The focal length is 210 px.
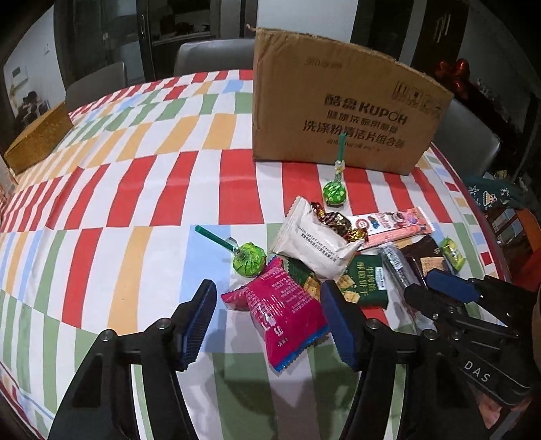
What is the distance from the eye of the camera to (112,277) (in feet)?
0.483

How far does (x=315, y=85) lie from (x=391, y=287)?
197 millimetres

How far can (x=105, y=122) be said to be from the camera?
31.2cm

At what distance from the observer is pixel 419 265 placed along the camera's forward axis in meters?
0.157

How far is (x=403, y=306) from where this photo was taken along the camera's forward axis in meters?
0.152

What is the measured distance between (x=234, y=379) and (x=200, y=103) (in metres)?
0.423

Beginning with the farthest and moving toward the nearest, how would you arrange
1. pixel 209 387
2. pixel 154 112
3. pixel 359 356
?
pixel 154 112, pixel 209 387, pixel 359 356

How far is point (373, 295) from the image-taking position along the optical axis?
0.477ft

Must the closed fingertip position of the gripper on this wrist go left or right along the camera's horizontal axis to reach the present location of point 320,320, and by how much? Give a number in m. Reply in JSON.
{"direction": "right", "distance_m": 0.034}

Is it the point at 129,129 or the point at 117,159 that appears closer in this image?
the point at 117,159

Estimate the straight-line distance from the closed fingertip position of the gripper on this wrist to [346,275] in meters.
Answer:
0.068

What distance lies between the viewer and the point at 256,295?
4.94 inches

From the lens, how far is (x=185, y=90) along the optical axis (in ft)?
1.248

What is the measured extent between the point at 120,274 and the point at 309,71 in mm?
245

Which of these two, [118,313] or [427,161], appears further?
[427,161]

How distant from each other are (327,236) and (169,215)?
14.7cm

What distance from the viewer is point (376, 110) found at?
169mm

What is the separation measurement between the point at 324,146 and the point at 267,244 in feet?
0.425

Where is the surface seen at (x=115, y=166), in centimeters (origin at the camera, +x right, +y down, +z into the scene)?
(-21.5, -9.0, 22.6)

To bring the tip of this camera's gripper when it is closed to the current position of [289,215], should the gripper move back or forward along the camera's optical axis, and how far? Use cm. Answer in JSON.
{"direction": "forward", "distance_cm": 2.7}

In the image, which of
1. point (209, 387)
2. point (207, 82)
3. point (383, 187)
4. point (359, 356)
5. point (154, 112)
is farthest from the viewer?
point (207, 82)

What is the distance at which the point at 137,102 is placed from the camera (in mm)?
356

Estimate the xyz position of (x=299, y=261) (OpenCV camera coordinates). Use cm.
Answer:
(2.6, 2.5, 16.4)

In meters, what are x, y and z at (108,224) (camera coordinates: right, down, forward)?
(-0.171, -0.006, 0.176)

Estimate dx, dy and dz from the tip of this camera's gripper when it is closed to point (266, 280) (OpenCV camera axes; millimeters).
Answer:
(0, -2, 3)

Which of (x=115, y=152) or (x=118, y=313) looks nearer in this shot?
(x=118, y=313)

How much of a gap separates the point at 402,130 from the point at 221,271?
246mm
